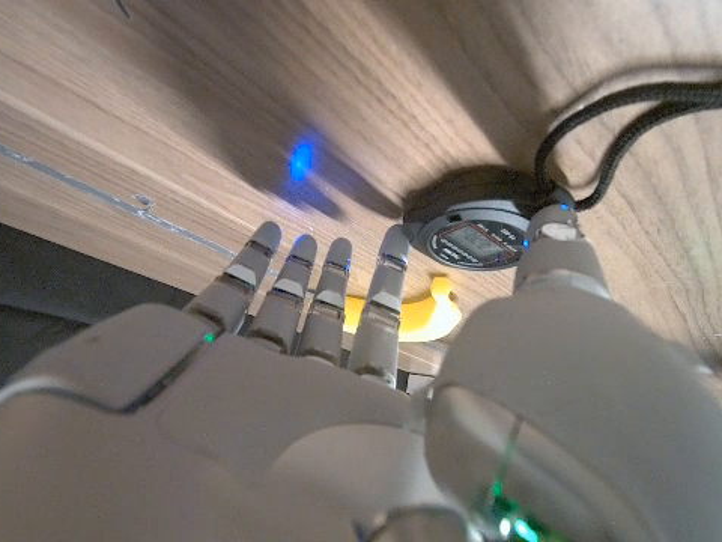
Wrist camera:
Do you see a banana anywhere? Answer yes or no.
yes

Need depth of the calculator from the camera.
not in this picture

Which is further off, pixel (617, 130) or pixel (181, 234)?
pixel (181, 234)

